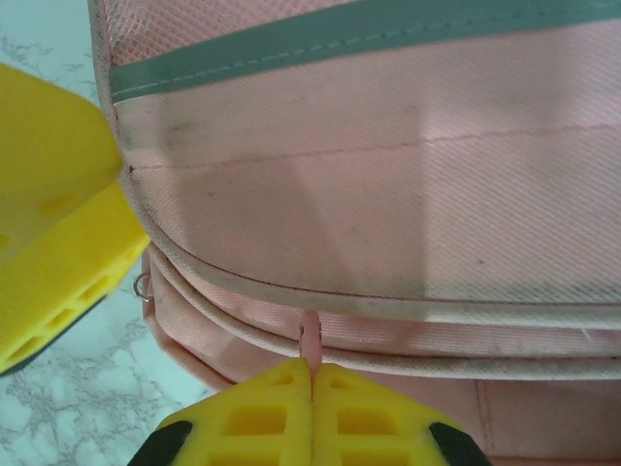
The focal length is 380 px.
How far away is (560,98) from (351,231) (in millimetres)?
46

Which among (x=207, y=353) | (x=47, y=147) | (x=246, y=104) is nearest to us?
(x=47, y=147)

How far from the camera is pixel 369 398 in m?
0.072

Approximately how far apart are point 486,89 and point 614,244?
0.124 ft

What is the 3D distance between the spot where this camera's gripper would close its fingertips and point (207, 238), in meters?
0.045

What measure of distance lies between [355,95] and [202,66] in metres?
0.038

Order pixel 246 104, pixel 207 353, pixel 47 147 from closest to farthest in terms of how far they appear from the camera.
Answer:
pixel 47 147 → pixel 246 104 → pixel 207 353

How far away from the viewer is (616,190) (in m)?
0.069

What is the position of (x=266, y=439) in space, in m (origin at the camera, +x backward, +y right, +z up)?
(-0.059, -0.007, -0.032)

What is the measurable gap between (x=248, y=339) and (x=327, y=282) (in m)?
0.036

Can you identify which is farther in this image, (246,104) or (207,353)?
(207,353)

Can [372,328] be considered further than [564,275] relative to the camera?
Yes

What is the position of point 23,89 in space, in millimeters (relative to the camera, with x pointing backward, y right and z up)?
(-60, -46, 23)

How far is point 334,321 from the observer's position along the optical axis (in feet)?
0.316

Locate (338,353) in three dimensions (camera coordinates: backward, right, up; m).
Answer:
(-0.100, 0.007, -0.031)

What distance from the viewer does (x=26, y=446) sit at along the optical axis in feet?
0.869

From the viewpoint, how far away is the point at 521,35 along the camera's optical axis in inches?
2.60

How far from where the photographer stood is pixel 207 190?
97mm

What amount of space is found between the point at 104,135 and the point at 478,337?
90 mm

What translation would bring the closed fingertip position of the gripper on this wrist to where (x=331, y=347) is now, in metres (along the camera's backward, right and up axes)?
(-0.007, 0.005, 0.007)

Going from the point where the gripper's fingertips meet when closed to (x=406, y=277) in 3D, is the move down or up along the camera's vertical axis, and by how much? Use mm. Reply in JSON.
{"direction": "up", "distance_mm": 27}

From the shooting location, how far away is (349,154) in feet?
0.263

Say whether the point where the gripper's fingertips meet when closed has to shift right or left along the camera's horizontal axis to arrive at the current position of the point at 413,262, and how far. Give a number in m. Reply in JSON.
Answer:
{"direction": "right", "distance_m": 0.021}

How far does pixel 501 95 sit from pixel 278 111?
0.145 ft

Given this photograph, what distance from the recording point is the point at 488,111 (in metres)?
0.071

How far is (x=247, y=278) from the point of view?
3.72 inches
